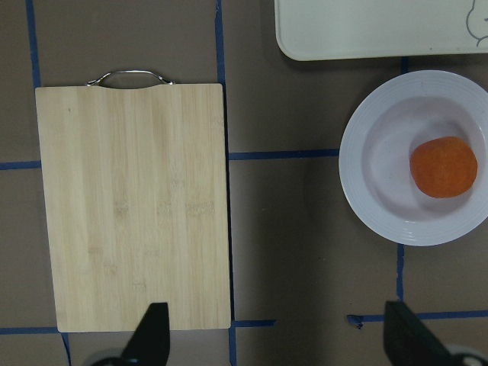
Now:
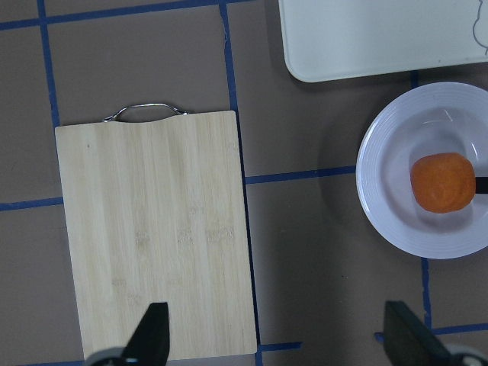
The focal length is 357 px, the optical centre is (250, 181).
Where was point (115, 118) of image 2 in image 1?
[98, 83]
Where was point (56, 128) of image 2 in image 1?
[37, 89]
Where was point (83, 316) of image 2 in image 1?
[57, 282]
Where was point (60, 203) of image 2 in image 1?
[38, 166]
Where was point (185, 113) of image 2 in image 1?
[171, 82]
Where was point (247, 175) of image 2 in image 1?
[230, 151]
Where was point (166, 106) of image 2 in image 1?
[152, 74]
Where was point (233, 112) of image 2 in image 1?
[220, 85]
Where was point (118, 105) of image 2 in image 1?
[102, 70]
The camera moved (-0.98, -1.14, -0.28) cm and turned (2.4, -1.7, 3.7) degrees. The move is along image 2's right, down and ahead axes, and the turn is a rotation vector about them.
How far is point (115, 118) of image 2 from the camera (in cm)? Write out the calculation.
Same point in image 1: (98, 83)
Lens distortion: small
Corrected for the turn = (98, 83) rotated by (-2.4, 1.7, -3.7) degrees = (106, 109)
Shift in x = 106 - 115 = -9 px, too small to triangulate
Estimated depth ≈ 47.6 cm
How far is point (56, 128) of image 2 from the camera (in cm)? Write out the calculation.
Same point in image 1: (37, 89)
Lens distortion: small
Corrected for the turn = (37, 89) rotated by (-2.4, 1.7, -3.7) degrees = (48, 119)
Shift in y = 119 - 128 = -9 px, too small to triangulate
Estimated depth ≈ 47.6 cm
